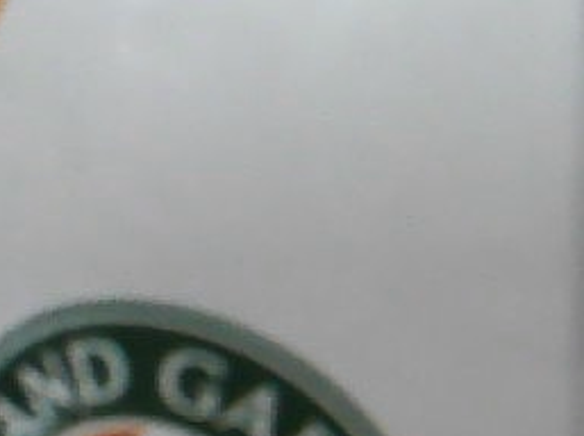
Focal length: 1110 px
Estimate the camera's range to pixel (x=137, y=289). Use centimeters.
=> The depth is 6.1 cm.
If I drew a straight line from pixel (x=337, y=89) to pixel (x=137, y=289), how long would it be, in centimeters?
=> Looks like 1.5 cm.
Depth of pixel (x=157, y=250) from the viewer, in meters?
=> Roughly 0.061 m.
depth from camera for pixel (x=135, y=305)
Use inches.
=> Pixel (x=135, y=305) sits about 2.4 in away.
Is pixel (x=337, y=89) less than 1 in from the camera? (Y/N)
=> N
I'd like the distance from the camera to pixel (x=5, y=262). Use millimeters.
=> Looks like 64 mm.
